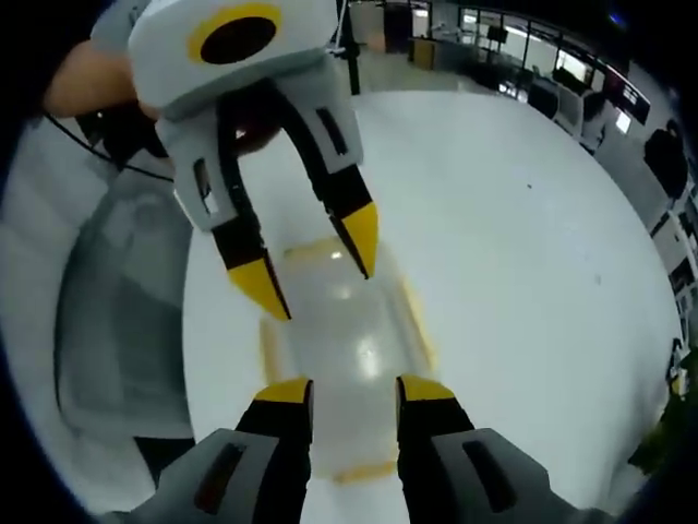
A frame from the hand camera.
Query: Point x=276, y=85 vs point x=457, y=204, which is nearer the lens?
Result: point x=276, y=85
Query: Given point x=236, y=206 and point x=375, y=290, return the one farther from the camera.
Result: point x=375, y=290
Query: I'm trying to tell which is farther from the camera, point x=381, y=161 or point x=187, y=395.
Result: point x=381, y=161
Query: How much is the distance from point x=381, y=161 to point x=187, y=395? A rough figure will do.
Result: 44 cm
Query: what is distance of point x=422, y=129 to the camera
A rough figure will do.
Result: 41 cm
